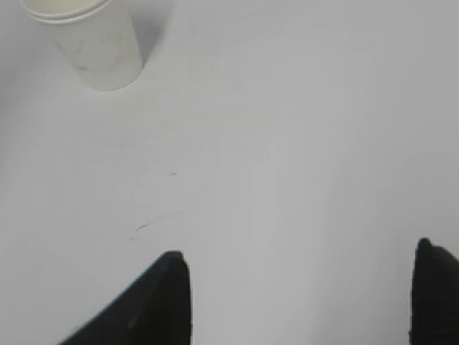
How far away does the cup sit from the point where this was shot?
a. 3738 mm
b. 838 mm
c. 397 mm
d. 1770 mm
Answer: c.
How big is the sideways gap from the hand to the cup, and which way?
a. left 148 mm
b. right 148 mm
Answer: a.
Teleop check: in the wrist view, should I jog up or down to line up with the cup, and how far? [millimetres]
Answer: up 5 mm
